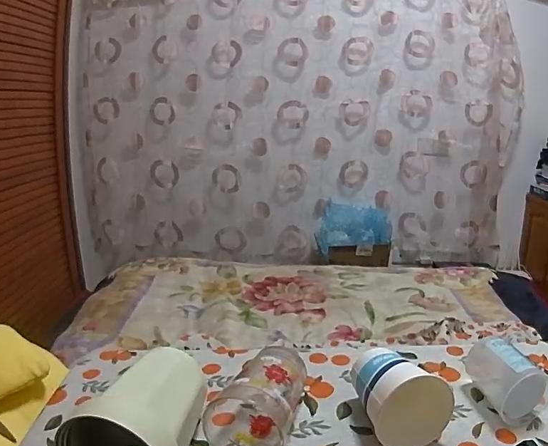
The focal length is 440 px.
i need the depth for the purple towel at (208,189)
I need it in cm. no purple towel visible
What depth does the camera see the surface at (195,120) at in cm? 218 cm
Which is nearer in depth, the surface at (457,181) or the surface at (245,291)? the surface at (245,291)
